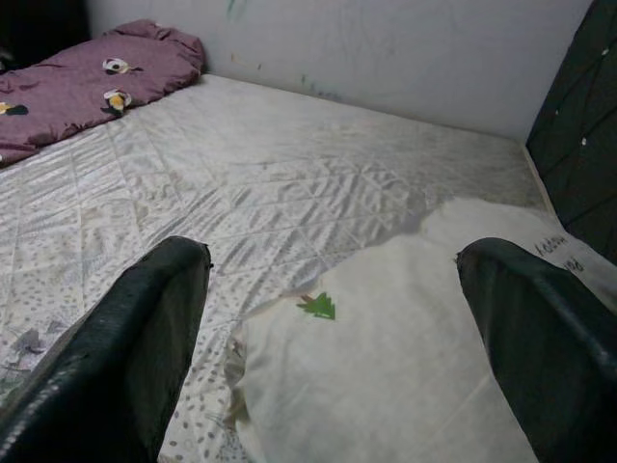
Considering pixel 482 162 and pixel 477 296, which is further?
pixel 482 162

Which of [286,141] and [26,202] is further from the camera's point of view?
[286,141]

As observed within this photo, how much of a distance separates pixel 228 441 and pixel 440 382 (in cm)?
24.2

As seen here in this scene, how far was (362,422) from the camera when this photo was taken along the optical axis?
345mm

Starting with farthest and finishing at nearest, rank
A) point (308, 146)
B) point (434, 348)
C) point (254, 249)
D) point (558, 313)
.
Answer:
point (308, 146) > point (254, 249) > point (434, 348) > point (558, 313)

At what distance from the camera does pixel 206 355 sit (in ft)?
1.713

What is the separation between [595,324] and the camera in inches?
2.50

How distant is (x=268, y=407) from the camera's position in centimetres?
39.3

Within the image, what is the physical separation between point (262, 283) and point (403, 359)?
318 millimetres

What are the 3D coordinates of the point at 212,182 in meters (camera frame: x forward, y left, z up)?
(0.886, 0.216, 0.101)

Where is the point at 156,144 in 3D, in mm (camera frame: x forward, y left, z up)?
(1015, 392, 216)

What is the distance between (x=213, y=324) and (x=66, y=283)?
0.240 meters

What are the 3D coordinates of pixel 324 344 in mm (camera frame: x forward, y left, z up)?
(399, -16, -118)

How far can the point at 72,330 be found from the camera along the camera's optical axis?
0.203 feet

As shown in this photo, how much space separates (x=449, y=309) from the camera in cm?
41.8

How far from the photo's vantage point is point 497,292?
0.088 m

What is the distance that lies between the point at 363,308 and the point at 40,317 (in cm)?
44.3

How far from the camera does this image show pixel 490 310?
9.2 cm

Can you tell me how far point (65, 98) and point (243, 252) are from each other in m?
0.835

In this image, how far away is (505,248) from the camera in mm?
92

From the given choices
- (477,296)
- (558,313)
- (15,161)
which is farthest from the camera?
(15,161)

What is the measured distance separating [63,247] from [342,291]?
499 mm

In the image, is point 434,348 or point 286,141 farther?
point 286,141
